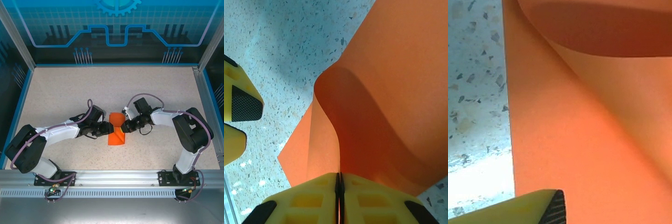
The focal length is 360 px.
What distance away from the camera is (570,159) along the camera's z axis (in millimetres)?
141

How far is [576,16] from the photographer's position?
125mm

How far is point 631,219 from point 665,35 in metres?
0.085

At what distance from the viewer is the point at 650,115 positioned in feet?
0.402

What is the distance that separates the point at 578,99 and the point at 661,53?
0.139 ft

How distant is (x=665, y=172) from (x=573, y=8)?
0.079m

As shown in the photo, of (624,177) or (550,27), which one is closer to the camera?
(550,27)

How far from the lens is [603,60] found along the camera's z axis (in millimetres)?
110

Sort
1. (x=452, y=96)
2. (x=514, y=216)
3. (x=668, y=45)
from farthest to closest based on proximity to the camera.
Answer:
(x=668, y=45) > (x=452, y=96) > (x=514, y=216)

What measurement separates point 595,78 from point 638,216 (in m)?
0.080

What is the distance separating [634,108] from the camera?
0.401 ft

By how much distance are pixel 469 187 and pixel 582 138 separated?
43 millimetres

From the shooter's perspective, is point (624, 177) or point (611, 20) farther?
point (624, 177)

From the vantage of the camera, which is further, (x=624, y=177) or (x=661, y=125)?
(x=624, y=177)

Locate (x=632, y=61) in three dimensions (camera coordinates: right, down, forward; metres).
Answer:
(0.023, -0.016, 0.109)

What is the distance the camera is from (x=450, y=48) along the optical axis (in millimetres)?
111

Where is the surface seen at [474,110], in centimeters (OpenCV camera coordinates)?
(-2.7, -0.1, 11.9)

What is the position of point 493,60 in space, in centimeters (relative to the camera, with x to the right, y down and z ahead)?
(-2.1, -1.7, 11.7)

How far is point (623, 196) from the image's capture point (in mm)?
158

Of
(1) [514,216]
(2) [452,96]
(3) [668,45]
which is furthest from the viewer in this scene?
(3) [668,45]

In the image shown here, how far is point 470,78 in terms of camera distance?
11.6 cm

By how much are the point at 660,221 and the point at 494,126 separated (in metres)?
0.099

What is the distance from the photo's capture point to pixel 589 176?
0.482 ft
